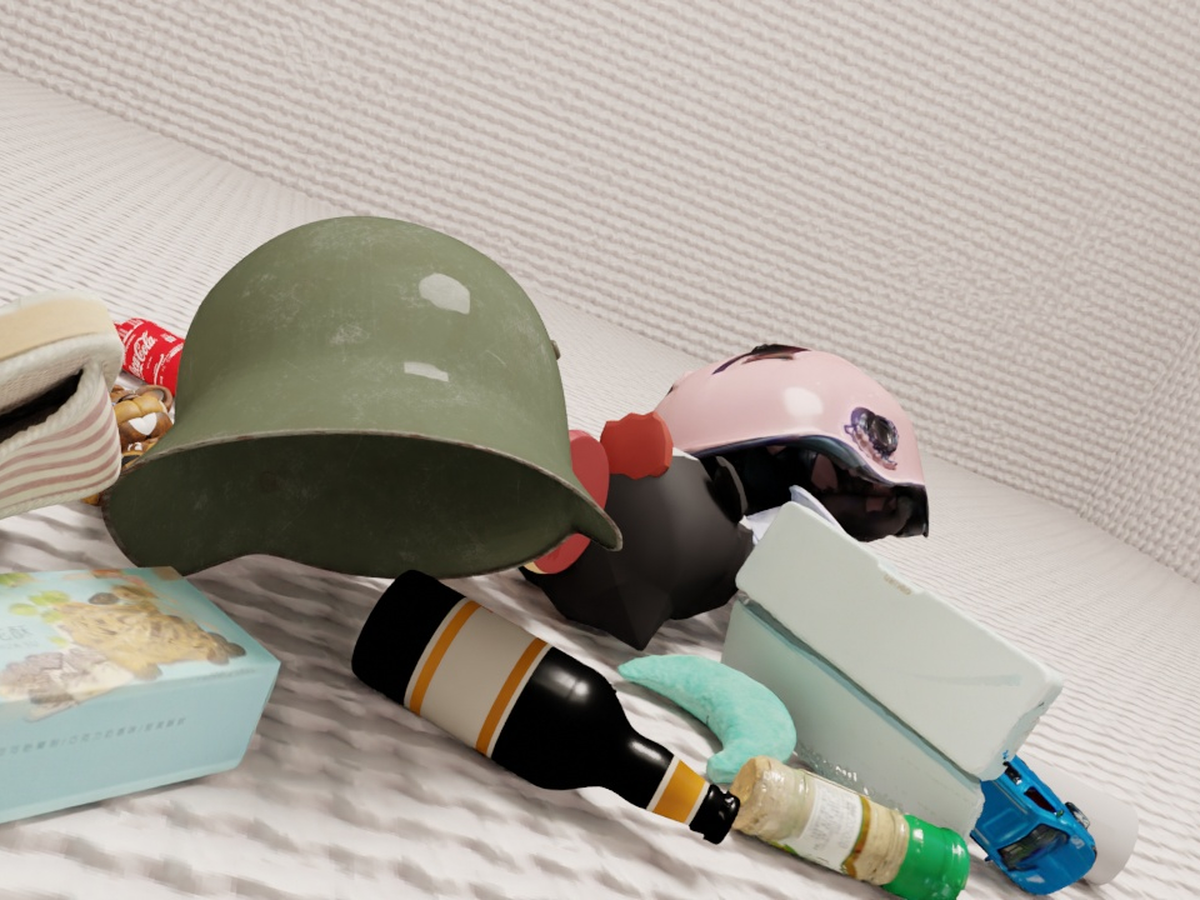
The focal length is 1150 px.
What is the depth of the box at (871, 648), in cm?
64.4
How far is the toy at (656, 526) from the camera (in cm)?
77.3
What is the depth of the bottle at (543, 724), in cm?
52.4
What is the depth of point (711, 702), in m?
0.639
